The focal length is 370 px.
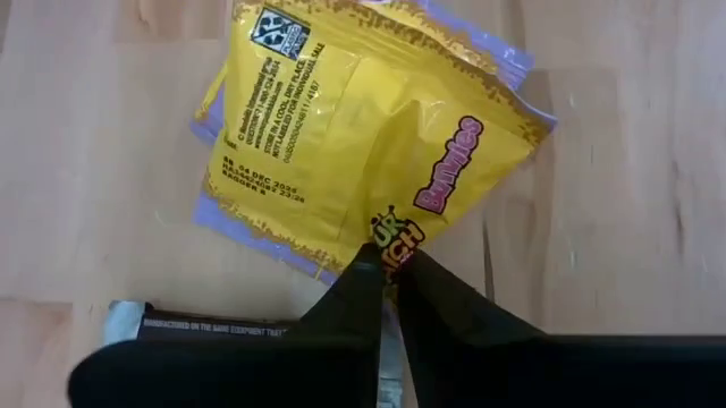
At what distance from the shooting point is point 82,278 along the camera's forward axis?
0.391ft

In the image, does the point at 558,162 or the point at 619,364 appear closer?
the point at 619,364

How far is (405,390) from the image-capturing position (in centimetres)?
10.5

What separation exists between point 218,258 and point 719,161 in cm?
15.6

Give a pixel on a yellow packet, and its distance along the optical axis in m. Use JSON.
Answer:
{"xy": [352, 136], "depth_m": 0.097}

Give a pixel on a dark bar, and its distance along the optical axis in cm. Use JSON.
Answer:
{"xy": [227, 325], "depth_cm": 11.1}

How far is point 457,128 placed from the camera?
3.80 inches

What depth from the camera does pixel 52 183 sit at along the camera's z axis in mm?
126

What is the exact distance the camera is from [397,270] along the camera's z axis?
0.10 m

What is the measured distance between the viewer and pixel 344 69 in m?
0.10

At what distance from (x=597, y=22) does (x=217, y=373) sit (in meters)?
0.15

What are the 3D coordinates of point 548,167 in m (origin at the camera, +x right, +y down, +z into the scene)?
(0.058, -0.011, 0.113)

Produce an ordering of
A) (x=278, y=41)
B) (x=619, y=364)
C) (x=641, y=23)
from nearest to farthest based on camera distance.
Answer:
(x=619, y=364)
(x=278, y=41)
(x=641, y=23)

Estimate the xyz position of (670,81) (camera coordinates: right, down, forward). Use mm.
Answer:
(97, -38, 115)

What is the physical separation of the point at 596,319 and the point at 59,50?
203 millimetres

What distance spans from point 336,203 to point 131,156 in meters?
0.08

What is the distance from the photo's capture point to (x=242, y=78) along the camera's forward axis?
9.9 cm

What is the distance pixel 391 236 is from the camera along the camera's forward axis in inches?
3.88

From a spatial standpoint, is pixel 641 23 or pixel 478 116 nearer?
pixel 478 116
